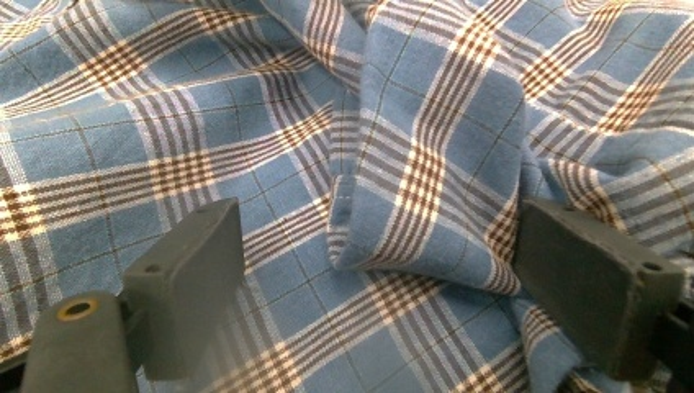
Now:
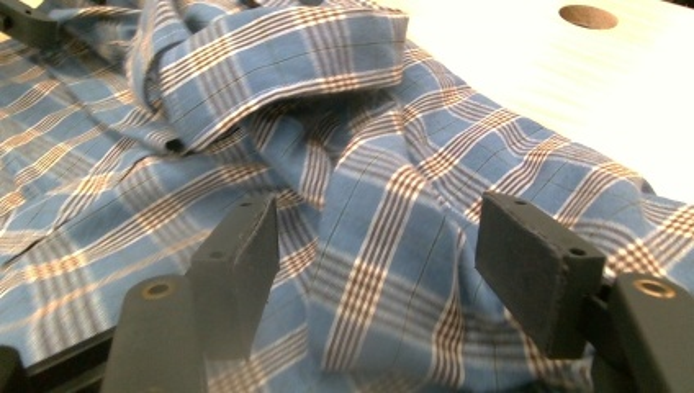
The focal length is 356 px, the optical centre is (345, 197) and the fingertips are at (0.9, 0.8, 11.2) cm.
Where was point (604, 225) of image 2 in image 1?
out of view
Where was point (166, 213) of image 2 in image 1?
[124, 70]
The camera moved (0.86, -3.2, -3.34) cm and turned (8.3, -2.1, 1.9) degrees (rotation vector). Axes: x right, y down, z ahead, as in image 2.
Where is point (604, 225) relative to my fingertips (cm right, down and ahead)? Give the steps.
Match in image 1: out of view, so can't triangulate
Estimated depth ≈ 12.3 cm
Right of the camera = (x − centre x) × depth / focal length = (604 − 345) × 12.3 / 356 = 8.9 cm
Down from the camera = (y − centre y) × depth / focal length = (225 − 197) × 12.3 / 356 = 1.0 cm
From the fingertips = (right, down, depth) − fingertips = (8.9, 1.0, 12.3) − (0.9, 0.8, 11.2) = (8.0, 0.2, 1.1) cm
Between the fingers? no
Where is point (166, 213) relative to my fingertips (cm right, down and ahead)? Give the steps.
Match in image 1: (124, 70)
Lens distortion: small
Without the rotation = (124, 70) rotated by (-8.3, 2.1, -1.9) degrees = (147, 134)
Shift in y = 134 − 213 = -79 px
Pixels from centre = 134 − 197 = -63 px
Depth = (focal length × move down − pixels from centre × move ahead) / shift = (356 × (-3.2) − (-63) × (-3.34)) / (-79) = (-1139.2 − 210.42) / (-79) = -1349.62 / (-79) = 17.1 cm
Right of the camera = (x − centre x) × depth / focal length = (166 − 345) × 17.1 / 356 = -8.6 cm
Down from the camera = (y − centre y) × depth / focal length = (213 − 197) × 17.1 / 356 = 0.8 cm
From the fingertips = (right, down, depth) − fingertips = (-8.6, 0.8, 17.1) − (0.9, 0.8, 11.2) = (-9.5, 0.0, 5.9) cm
Between the fingers? no
